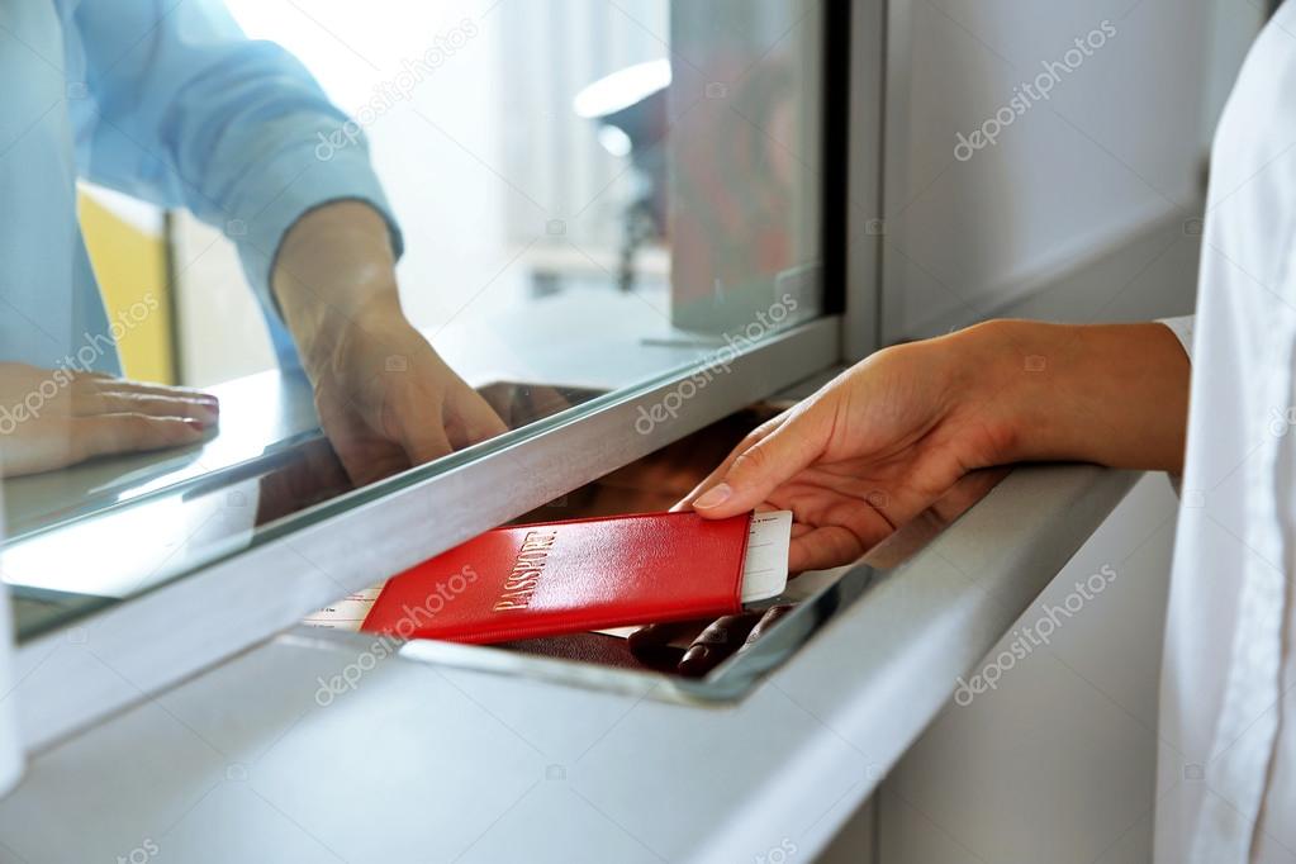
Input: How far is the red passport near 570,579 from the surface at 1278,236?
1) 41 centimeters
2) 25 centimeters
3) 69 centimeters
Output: 2
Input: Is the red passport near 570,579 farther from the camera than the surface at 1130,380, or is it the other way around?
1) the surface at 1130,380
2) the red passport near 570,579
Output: 1
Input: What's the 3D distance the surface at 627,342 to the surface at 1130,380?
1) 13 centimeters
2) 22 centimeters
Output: 2
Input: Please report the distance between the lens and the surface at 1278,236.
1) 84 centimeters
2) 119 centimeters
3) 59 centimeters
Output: 3
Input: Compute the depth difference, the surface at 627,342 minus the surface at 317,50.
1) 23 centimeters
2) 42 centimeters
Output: 1
